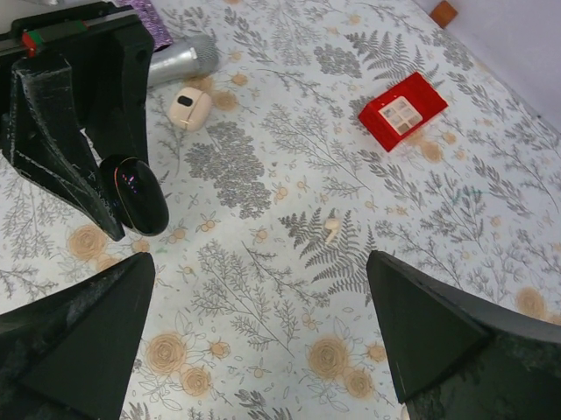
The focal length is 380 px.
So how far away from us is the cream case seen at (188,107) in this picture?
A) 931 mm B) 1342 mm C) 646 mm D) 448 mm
D)
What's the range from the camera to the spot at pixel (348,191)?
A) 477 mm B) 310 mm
A)
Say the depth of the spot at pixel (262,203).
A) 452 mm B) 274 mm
A)
